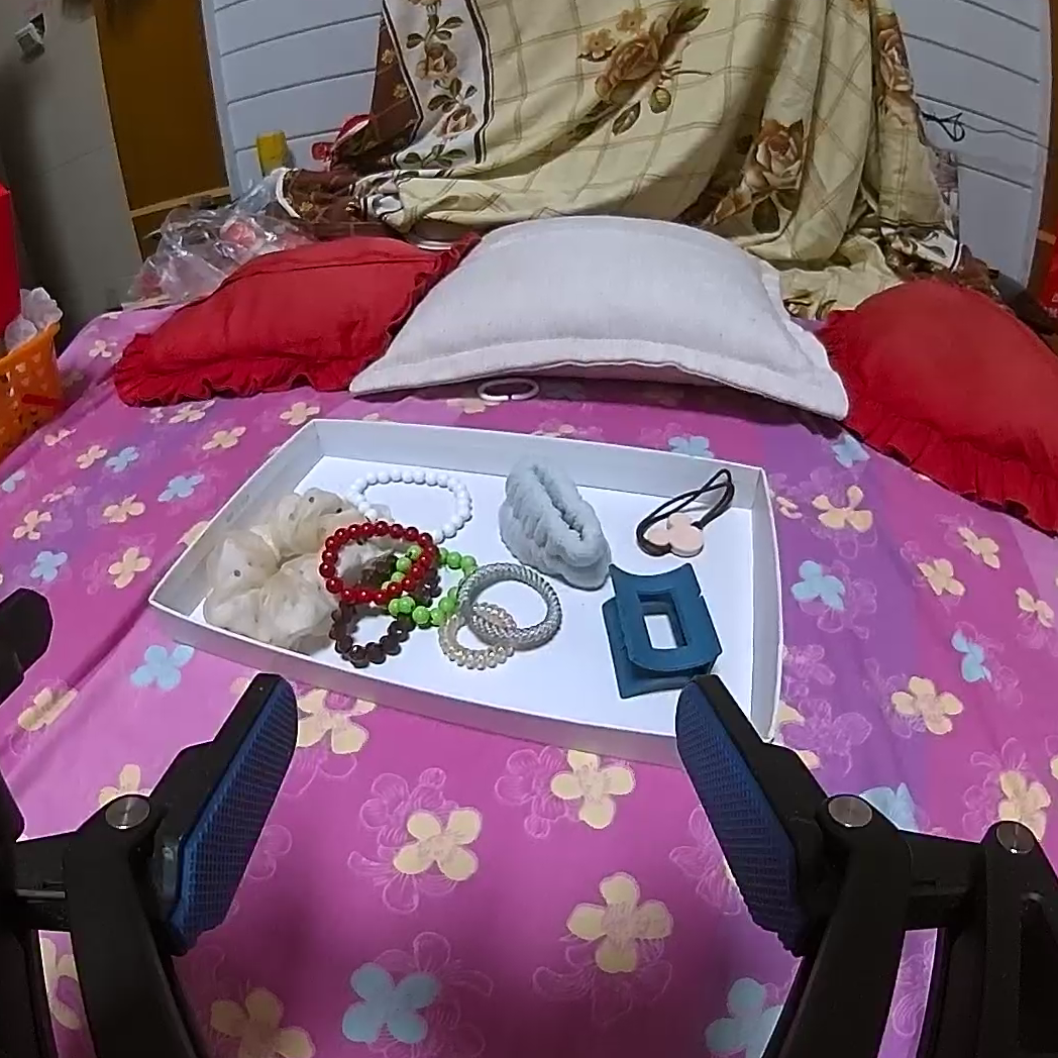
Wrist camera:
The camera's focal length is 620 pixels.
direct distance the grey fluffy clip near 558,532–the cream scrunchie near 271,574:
16.4 cm
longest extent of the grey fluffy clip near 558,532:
8.3 cm
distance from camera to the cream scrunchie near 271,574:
34.3 cm
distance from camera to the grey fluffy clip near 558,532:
32.8 cm
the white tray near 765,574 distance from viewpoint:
32.5 cm
